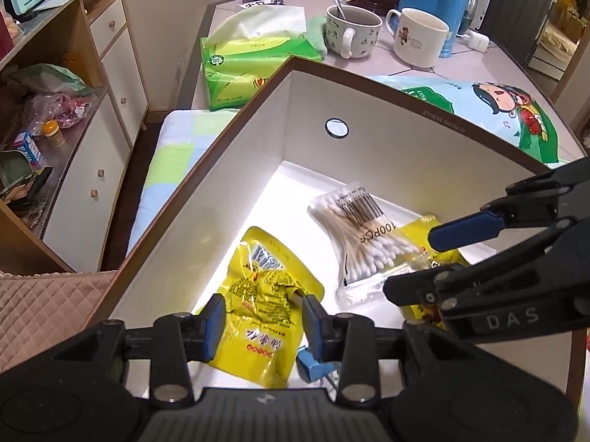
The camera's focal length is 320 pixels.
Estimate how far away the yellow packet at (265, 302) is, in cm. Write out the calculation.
Actual span ~ 10.1 cm
Edge pixels: (236, 375), (288, 249)
Span in the image = sqrt((288 - 236)**2 + (375 - 249)**2) = 136 px
Depth = focal length * actual span / span in the image = 320 * 10.1 / 136 = 23.8 cm
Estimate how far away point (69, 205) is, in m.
0.742
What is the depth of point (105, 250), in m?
1.016
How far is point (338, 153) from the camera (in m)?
0.274
